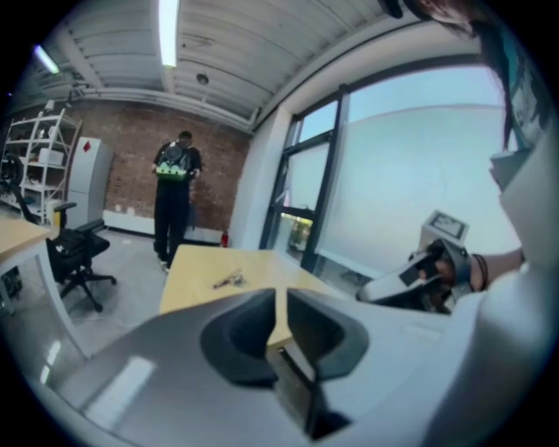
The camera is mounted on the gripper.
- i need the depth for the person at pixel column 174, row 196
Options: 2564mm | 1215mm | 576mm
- 1215mm
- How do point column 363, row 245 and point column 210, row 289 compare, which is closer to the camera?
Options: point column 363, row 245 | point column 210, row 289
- point column 210, row 289
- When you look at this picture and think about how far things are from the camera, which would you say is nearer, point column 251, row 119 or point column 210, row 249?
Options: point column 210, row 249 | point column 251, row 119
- point column 210, row 249
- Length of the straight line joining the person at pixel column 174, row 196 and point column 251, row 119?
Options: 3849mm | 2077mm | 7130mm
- 2077mm
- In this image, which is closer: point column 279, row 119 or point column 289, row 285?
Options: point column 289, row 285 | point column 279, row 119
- point column 289, row 285
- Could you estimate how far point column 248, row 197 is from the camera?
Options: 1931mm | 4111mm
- 1931mm
